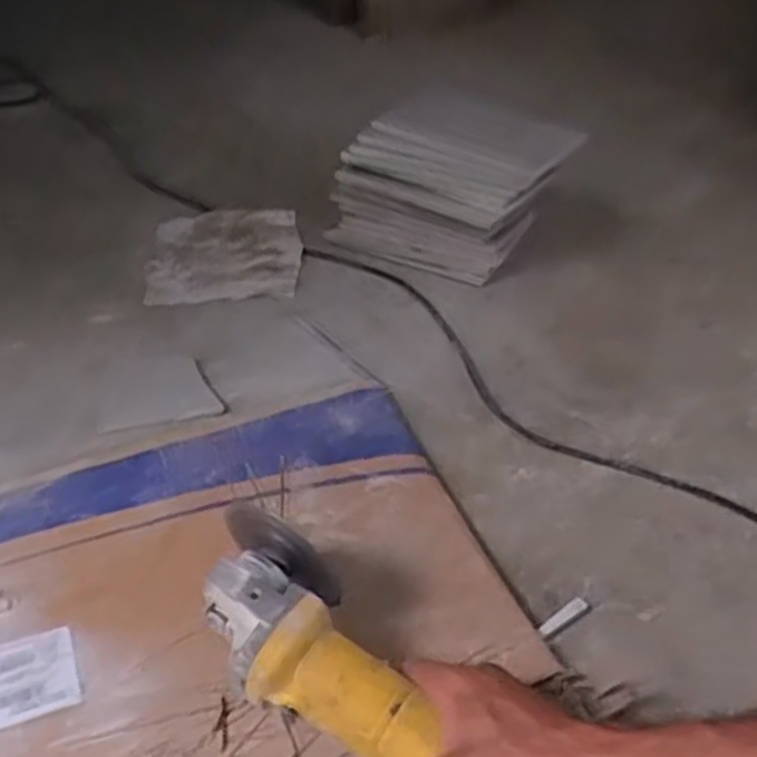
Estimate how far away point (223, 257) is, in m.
0.983
